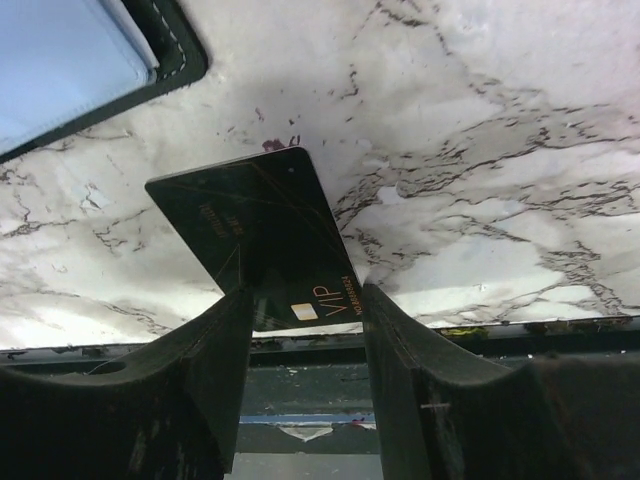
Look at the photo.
**Question:** Quick sanity check: the spot at pixel (245, 344) more than 7 centimetres out from the camera? Reply YES or NO.
**Answer:** YES.

**Question:** Tell me the distance between the spot at pixel (258, 423) and the spot at pixel (526, 87). Give it in centimetres. Just the number.
**Answer:** 24

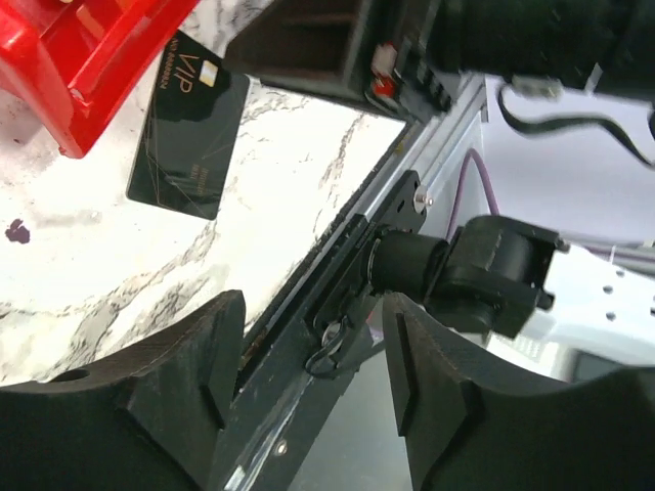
**Question:** Quick sanity check: the spot at pixel (25, 212) more than 10 centimetres out from the camera? Reply YES or NO.
**Answer:** YES.

**Question:** Tell me the distance between the spot at pixel (588, 261) and the spot at pixel (612, 197). Give it in centimetres. Just the number.
**Answer:** 34

